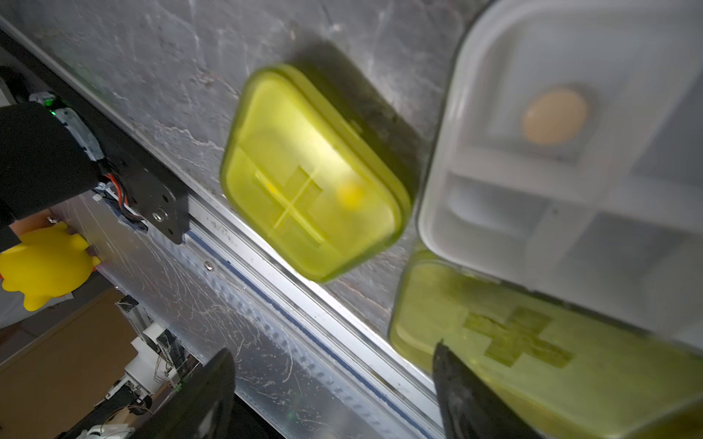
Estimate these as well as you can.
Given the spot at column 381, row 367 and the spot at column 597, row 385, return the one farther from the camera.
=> Looks like the spot at column 381, row 367.
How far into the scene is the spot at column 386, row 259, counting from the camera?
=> 11.7 centimetres, roughly.
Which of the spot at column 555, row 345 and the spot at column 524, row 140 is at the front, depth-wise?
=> The spot at column 524, row 140, by the look of it.
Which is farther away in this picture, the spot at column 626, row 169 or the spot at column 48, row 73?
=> Looks like the spot at column 48, row 73.
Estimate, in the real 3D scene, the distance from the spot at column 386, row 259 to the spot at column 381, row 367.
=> approx 10.0 centimetres
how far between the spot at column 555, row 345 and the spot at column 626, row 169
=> approx 7.0 centimetres
